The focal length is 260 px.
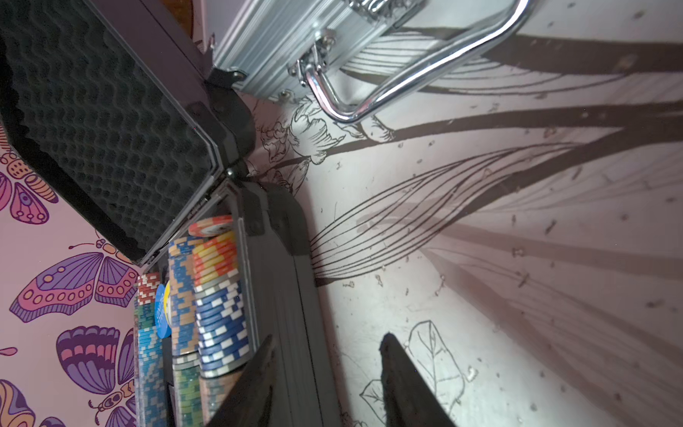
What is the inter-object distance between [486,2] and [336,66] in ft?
0.247

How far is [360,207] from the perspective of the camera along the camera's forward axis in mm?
150

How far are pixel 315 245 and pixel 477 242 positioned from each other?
3.99 inches

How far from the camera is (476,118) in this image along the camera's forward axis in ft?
0.354

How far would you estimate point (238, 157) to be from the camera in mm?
142

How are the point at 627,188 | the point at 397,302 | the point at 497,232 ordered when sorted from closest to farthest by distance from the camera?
the point at 627,188
the point at 497,232
the point at 397,302

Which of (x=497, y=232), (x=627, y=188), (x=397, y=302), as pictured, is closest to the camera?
(x=627, y=188)

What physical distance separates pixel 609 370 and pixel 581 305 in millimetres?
18

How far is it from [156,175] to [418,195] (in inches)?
6.86

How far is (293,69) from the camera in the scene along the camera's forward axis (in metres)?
0.140

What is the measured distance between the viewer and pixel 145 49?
0.120 meters

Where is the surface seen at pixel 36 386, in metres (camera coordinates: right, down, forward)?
(-0.546, 0.288, 0.442)

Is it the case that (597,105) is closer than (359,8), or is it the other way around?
(597,105)

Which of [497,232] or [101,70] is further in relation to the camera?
[101,70]

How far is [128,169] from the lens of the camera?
7.31 inches

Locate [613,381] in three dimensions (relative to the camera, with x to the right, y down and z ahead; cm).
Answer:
(8.2, 4.7, 8.4)

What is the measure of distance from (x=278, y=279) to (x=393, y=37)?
0.137m

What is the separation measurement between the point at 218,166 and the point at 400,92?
0.101m

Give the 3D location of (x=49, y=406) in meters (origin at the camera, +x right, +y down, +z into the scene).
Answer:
(-0.535, 0.328, 0.454)

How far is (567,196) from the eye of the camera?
9.0 cm

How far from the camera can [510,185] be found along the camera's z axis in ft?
0.331

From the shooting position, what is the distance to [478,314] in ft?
0.358

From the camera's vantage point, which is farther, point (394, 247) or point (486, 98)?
point (394, 247)
